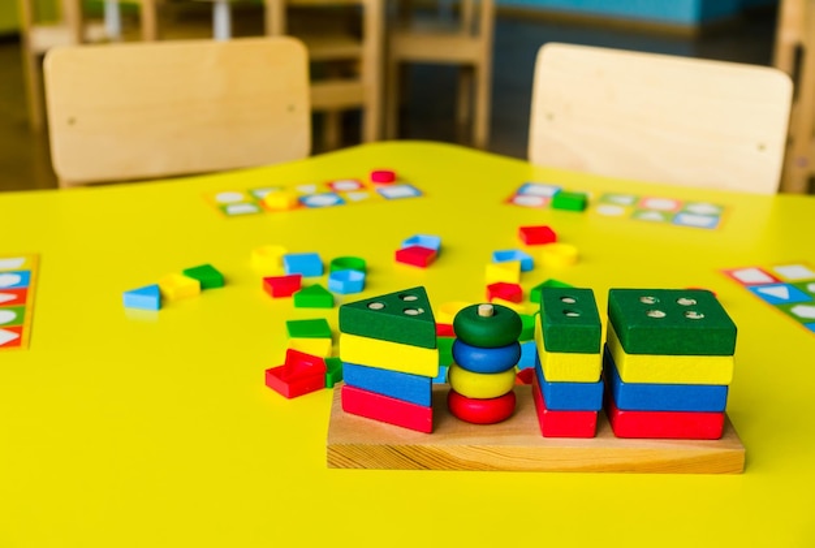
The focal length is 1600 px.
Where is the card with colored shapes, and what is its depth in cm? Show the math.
Pixel: (629, 206)
Edge pixels: (514, 193), (723, 216)
Span in the image = √((723 − 514)² + (216 − 193)²) = 210 px
True span ≈ 17.9 cm
Distance = focal length × true span ÷ span in the image = 1600 × 17.9 ÷ 210 = 136.4 cm
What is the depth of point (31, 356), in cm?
104.3
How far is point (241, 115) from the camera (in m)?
1.61
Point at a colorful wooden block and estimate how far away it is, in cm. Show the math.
Pixel: (669, 366)
Edge pixels: (612, 357), (732, 375)
Span in the image = √((732 − 612)² + (375 − 357)²) = 121 px
True span ≈ 6.8 cm
Distance = focal length × true span ÷ span in the image = 1600 × 6.8 ÷ 121 = 89.9 cm
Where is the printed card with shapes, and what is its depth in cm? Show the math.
Pixel: (307, 197)
Edge pixels: (211, 202), (417, 189)
Span in the image = √((417 − 211)² + (202 − 189)²) = 206 px
True span ≈ 17.8 cm
Distance = focal length × true span ÷ span in the image = 1600 × 17.8 ÷ 206 = 138.3 cm
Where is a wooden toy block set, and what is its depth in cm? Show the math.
Pixel: (565, 391)
Edge pixels: (335, 391), (729, 379)
Span in the image = √((729 − 335)² + (391 − 379)²) = 394 px
True span ≈ 22.4 cm
Distance = focal length × true span ÷ span in the image = 1600 × 22.4 ÷ 394 = 91.0 cm
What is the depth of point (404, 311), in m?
0.91
